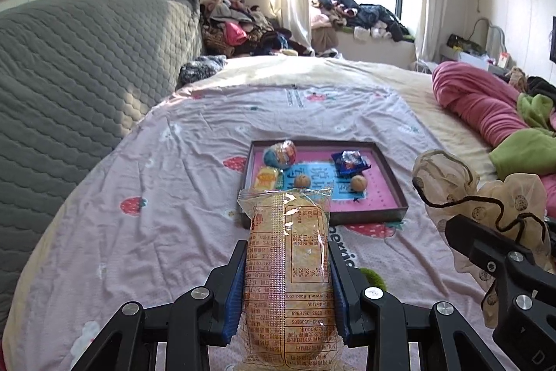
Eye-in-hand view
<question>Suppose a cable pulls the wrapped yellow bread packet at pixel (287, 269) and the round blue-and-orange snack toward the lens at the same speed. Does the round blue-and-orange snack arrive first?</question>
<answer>no</answer>
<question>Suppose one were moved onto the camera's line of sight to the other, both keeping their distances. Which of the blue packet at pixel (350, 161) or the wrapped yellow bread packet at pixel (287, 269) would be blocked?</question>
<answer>the blue packet</answer>
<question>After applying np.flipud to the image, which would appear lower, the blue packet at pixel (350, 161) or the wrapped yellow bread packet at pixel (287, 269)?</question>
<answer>the blue packet</answer>
